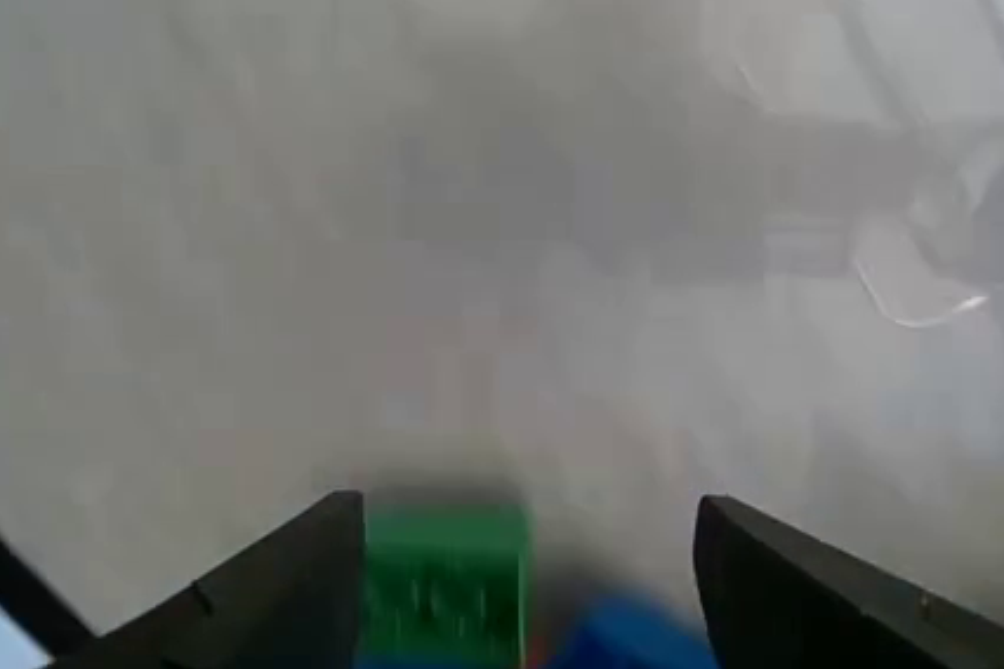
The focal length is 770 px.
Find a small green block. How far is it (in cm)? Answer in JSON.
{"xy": [448, 552], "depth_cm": 17.3}
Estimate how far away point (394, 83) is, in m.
0.154
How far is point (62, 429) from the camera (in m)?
0.208
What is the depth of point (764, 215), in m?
0.152
